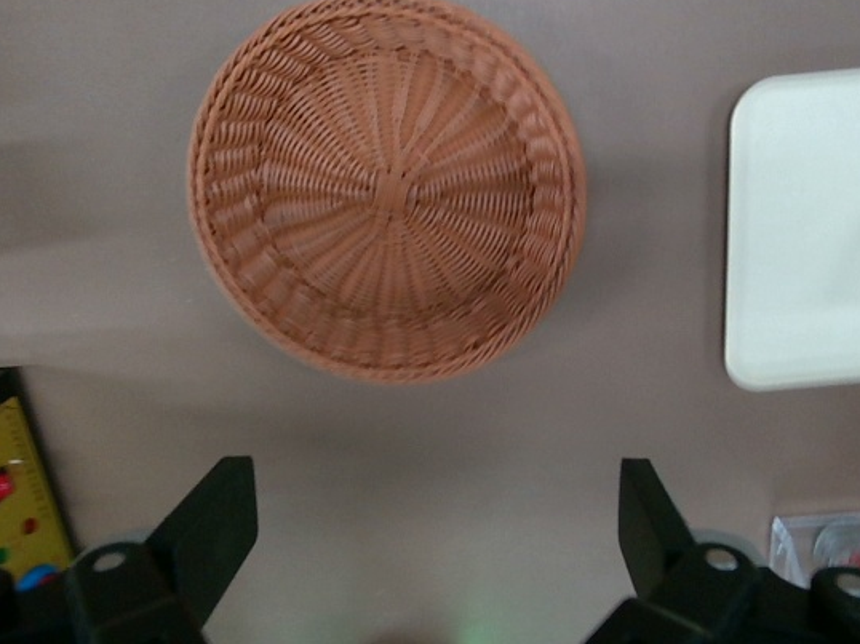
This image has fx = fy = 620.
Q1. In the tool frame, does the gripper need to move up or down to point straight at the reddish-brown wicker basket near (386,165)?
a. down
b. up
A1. b

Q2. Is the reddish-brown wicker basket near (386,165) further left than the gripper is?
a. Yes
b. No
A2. a

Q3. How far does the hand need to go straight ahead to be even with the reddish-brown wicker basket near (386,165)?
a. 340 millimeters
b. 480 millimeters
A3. a

